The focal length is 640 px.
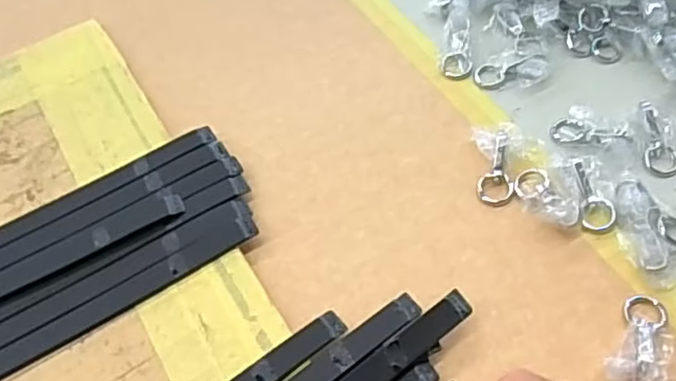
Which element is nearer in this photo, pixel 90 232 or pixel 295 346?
pixel 295 346

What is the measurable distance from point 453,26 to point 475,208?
5.84 inches

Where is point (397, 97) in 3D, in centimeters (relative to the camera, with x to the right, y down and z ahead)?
(4.2, -6.5, 44.8)

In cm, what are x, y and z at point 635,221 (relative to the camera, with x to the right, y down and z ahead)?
(17.0, 1.8, 35.2)

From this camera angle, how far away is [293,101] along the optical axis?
0.457 metres

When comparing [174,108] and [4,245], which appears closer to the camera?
[4,245]

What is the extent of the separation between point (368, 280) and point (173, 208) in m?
0.126

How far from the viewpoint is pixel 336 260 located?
1.242ft

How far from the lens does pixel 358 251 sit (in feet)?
1.246

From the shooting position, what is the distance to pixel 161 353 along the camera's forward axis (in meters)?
0.351

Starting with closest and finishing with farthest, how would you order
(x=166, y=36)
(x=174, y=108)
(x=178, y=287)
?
(x=178, y=287), (x=174, y=108), (x=166, y=36)

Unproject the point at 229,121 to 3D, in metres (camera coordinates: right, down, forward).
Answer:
(-0.073, -0.047, 0.449)

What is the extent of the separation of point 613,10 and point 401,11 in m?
0.157

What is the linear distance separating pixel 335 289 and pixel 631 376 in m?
0.162

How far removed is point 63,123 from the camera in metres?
0.458

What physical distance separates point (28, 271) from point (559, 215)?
0.307 meters

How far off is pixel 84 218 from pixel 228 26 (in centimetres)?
19.1

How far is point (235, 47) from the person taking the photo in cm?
49.4

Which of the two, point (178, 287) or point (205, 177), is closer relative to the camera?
point (178, 287)

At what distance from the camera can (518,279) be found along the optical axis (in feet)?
1.168

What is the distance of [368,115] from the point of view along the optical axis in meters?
0.442

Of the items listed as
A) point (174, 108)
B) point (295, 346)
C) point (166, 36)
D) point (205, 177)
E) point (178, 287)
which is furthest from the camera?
point (166, 36)

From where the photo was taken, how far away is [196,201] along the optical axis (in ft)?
1.311
